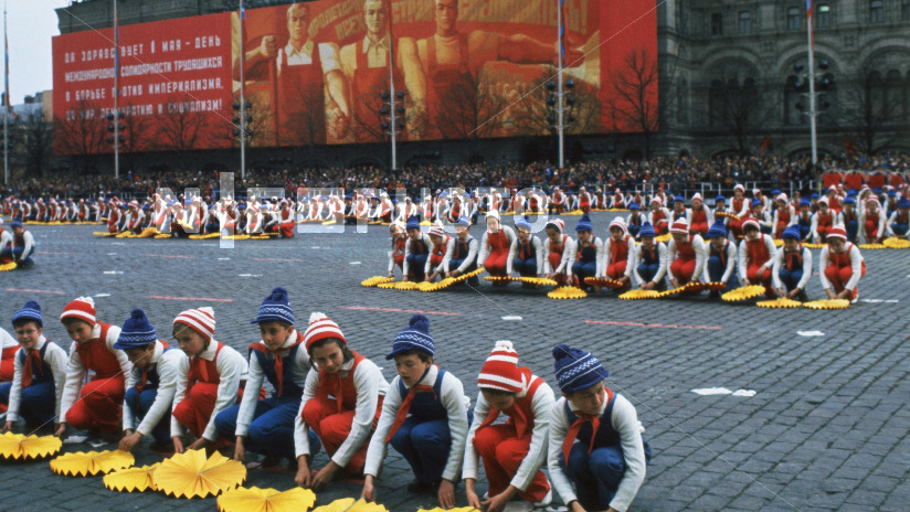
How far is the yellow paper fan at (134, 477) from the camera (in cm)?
618.6
